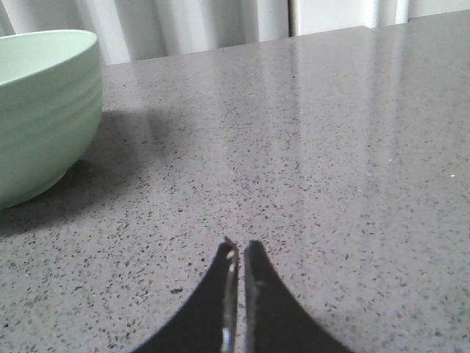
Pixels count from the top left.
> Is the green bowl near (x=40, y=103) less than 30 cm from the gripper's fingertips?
Yes.
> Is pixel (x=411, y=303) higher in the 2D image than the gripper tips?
No.
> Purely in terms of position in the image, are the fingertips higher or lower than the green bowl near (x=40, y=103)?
Lower.
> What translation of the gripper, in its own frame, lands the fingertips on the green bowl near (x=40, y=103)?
Left: 11.5 cm, then up: 3.2 cm, then forward: 11.6 cm.
